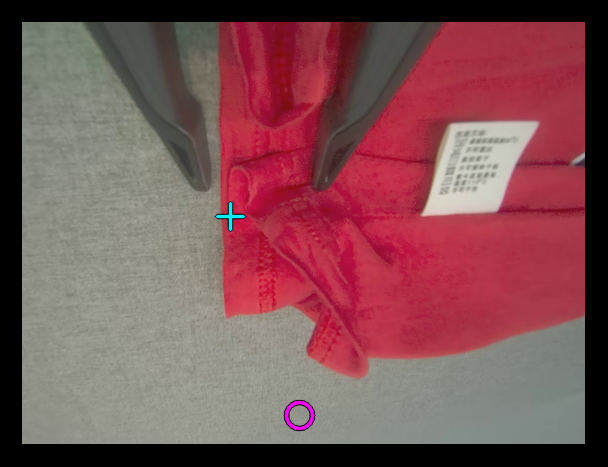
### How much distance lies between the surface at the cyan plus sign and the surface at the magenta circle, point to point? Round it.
16 centimetres

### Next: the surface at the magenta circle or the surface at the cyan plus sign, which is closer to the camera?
the surface at the cyan plus sign

